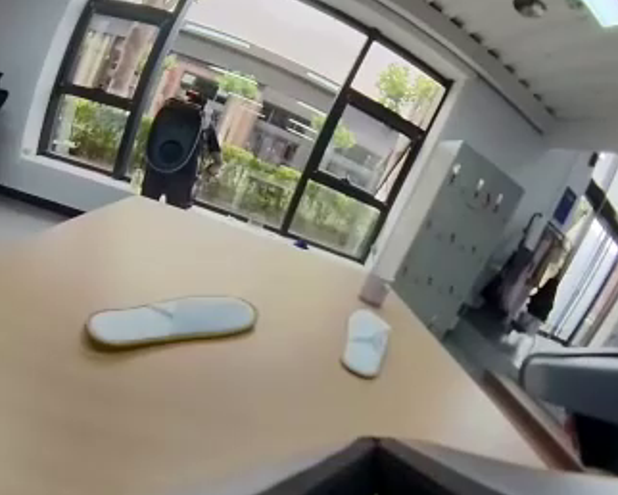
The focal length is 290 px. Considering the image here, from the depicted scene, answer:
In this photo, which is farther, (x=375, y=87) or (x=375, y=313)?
(x=375, y=87)

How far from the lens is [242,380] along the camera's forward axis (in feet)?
1.128

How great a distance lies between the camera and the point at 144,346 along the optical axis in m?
0.336

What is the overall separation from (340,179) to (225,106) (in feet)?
4.077

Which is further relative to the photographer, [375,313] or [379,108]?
[379,108]

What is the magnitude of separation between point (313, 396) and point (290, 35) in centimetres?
293.0

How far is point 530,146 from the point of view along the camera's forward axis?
100.59 inches

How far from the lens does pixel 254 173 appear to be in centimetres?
272.9

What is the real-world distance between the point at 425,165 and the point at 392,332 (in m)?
2.269

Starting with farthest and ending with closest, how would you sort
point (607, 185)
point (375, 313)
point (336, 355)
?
point (607, 185), point (375, 313), point (336, 355)

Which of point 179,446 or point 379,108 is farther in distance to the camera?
point 379,108

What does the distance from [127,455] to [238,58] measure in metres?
2.923

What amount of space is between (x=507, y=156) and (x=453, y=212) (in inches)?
44.10

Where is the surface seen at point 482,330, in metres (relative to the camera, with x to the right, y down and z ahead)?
(1.941, 0.904, 2.756)

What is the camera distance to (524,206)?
8.961ft

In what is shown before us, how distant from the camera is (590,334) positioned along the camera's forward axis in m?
3.746

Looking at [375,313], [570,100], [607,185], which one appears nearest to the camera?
[375,313]

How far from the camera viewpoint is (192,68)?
7.824 feet

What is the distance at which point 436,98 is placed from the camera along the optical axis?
8.603 feet

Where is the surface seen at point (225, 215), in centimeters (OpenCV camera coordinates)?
(-78.9, -30.7, 276.3)

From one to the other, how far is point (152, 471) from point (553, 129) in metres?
3.873

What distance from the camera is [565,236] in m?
2.605

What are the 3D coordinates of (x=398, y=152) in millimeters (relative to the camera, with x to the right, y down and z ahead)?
(863, -972, 2775)
